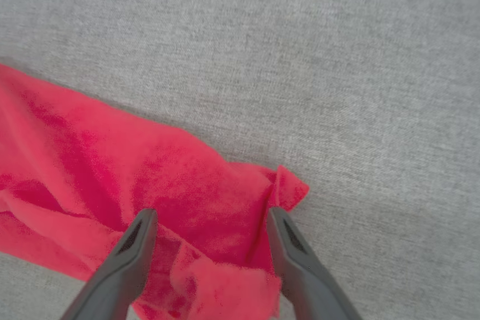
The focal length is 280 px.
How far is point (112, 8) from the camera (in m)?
0.15
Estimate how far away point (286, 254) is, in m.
0.08
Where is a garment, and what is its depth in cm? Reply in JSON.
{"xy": [7, 164], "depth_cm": 13.5}
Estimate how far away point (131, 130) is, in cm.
12.6
